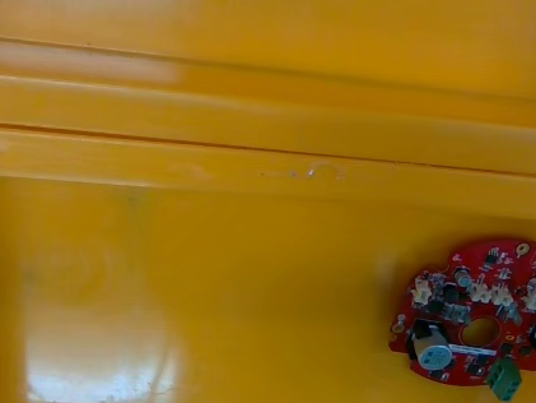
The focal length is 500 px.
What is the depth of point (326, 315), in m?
0.249
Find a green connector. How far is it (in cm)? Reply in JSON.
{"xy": [503, 379], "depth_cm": 25.3}
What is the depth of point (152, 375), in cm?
25.3
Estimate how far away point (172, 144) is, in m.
0.152
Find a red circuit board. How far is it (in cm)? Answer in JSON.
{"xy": [528, 277], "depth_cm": 23.7}
